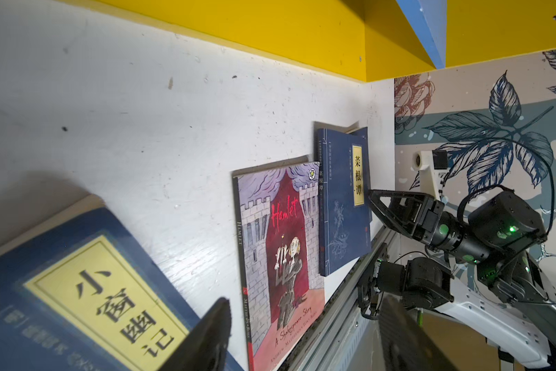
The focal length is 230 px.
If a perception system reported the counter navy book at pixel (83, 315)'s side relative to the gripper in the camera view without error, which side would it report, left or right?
Left

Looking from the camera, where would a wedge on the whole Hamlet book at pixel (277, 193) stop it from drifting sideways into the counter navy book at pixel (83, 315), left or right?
Left

